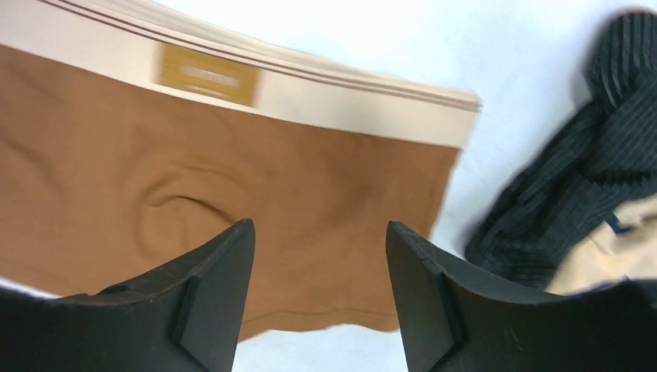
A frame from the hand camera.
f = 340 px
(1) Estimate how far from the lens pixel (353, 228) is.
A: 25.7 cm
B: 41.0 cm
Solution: A
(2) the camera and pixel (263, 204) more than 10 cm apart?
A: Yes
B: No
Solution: A
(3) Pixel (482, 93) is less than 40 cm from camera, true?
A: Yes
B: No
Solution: A
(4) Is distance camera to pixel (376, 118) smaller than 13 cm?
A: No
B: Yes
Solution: A
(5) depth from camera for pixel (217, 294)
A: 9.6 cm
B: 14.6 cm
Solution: A
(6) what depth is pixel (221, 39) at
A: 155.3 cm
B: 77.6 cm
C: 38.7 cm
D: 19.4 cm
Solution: D
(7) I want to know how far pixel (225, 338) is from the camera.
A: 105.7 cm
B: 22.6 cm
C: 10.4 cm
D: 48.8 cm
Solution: C
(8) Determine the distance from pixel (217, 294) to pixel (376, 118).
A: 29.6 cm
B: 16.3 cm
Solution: B
